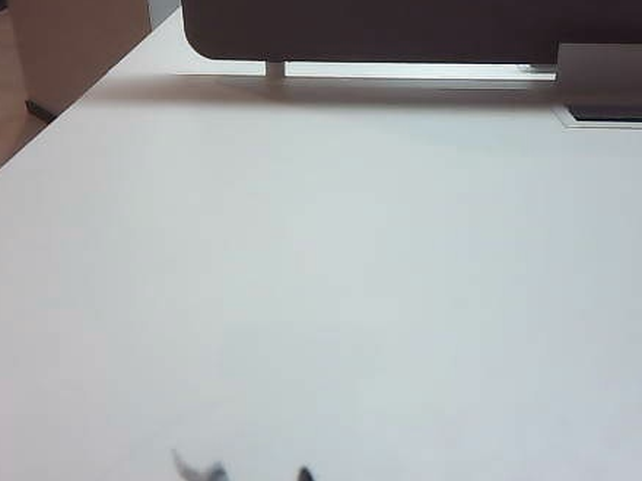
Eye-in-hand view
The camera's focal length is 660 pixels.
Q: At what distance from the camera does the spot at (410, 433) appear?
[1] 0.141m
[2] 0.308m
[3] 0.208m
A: 2
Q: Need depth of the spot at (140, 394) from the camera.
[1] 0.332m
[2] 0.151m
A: 1
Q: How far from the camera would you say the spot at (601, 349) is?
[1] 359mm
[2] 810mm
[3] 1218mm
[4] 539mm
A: 1
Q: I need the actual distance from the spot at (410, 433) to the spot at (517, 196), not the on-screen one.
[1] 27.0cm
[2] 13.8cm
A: 1
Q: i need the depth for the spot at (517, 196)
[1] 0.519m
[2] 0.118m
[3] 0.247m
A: 1
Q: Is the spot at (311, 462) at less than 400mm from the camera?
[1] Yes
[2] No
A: 1
